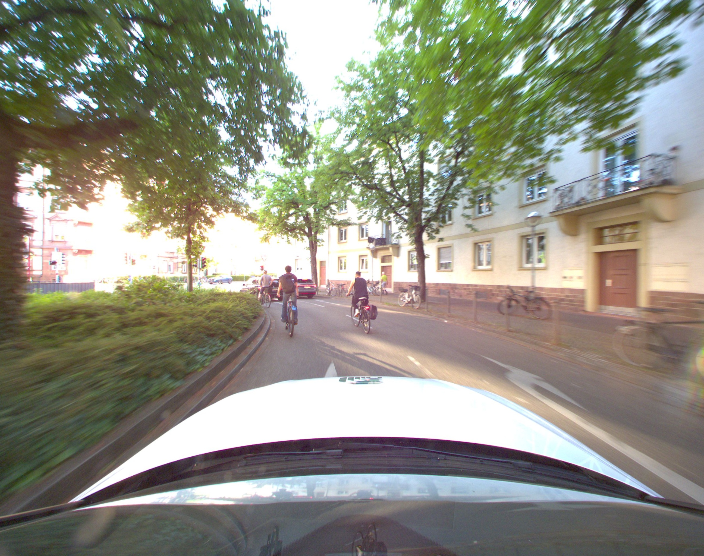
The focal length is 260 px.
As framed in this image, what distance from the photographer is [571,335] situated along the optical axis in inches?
259

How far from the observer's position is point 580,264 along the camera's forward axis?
10.3m

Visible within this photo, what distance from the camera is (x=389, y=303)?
47.3ft

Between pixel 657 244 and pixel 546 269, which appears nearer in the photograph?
pixel 657 244

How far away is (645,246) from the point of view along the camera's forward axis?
836 centimetres

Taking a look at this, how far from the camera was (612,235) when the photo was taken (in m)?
9.98

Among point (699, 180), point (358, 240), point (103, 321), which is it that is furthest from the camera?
point (358, 240)

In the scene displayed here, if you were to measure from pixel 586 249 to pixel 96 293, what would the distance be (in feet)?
61.5

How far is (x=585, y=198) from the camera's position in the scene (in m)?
9.99

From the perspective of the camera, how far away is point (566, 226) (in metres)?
10.2

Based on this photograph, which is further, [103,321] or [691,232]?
[691,232]

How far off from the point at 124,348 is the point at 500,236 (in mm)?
15223

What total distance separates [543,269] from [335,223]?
66.4ft

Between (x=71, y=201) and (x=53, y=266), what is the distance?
43.7 m

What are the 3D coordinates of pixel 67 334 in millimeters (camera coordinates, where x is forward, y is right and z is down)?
(4550, -5002, 992)

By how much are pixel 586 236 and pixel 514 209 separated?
3.66 metres

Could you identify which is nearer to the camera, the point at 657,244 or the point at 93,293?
the point at 657,244

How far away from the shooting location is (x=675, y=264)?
25.0 feet

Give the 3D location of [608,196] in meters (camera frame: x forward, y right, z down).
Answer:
(8.48, 8.09, -2.54)

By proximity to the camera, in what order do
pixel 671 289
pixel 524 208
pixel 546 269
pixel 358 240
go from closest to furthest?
pixel 671 289 < pixel 546 269 < pixel 524 208 < pixel 358 240

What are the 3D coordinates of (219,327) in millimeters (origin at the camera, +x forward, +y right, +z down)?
(5145, -2684, 989)

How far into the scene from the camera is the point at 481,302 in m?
14.1

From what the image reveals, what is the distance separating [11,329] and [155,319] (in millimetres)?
2050
